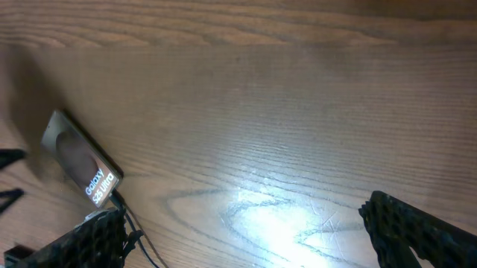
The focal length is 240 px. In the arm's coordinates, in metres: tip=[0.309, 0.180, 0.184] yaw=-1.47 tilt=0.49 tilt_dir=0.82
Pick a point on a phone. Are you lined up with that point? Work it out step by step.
Phone: pixel (90, 167)
Going straight down, the gripper lands at: (292, 153)
Offset right in the picture ~ -0.309 m
Offset up in the picture ~ -0.040 m
Picture right, in the arm's axes = (cos(yaw), sin(yaw)) = (cos(-1.47), sin(-1.47)) = (0.101, -0.995)
Picture up, in the arm's axes = (-sin(yaw), cos(yaw)) = (0.995, 0.101)
Move = offset right * picture right + offset up * picture up = -0.309 * (0.101, -0.995) + (-0.040) * (0.995, 0.101) = (-0.071, 0.303) m
Target = tip + move = (0.309, 0.180) + (-0.071, 0.303) = (0.238, 0.483) m
Distance to move = sqrt((-0.071)**2 + 0.303**2) = 0.311 m
Lined up (within 0.02 m)? 0.311 >= 0.02, so no
